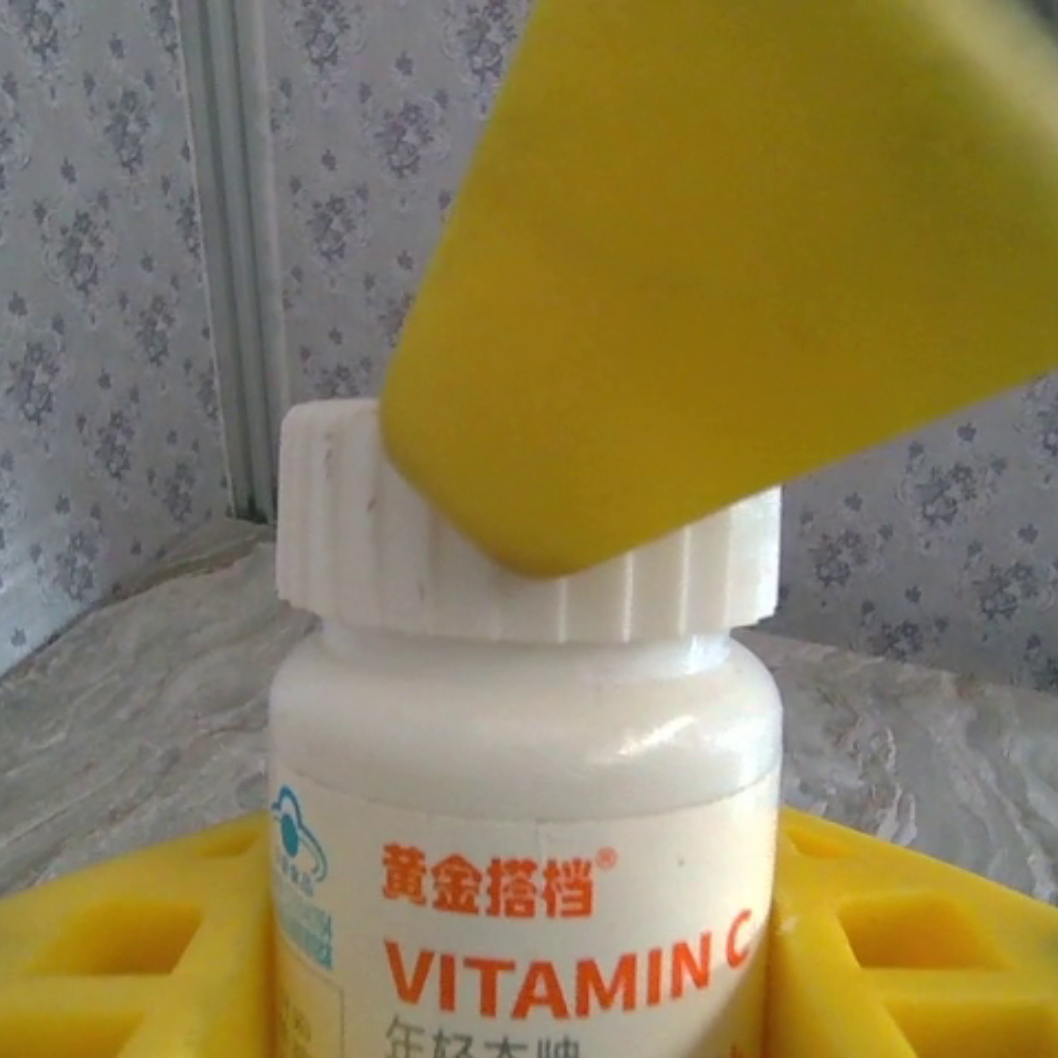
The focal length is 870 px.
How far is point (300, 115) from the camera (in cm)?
61.1
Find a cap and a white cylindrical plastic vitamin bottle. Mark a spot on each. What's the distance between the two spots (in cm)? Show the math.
Cap: at (366, 556), depth ≈ 6.1 cm
White cylindrical plastic vitamin bottle: at (527, 770), depth ≈ 5.9 cm
Gap across the image ≈ 1.8 cm
Depth gap = 6.1 − 5.9 = 0.2 cm
Distance = √(gap across the image² + depth gap²) = √(1.8² + 0.2²) = 1.8 cm
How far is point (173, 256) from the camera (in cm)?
61.1
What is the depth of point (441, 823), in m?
0.060
